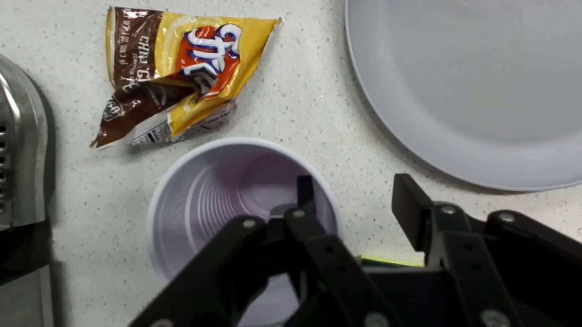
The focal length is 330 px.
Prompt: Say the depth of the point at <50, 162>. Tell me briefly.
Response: Its depth is about 27.2 centimeters.

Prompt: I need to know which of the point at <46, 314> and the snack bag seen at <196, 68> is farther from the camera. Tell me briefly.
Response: The point at <46, 314> is the more distant one.

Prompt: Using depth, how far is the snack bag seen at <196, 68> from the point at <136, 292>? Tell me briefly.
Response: Just about 19.8 centimeters.

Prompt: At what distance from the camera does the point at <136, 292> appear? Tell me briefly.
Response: Around 28.2 centimeters.

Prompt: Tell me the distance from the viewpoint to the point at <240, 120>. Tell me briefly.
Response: 26.6 centimeters from the camera.

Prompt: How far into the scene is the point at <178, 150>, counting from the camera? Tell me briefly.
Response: About 27.0 centimeters.

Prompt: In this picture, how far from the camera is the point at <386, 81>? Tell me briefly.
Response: I'd estimate 25.2 centimeters.

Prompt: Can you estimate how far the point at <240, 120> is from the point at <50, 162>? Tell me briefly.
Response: Roughly 16.0 centimeters.

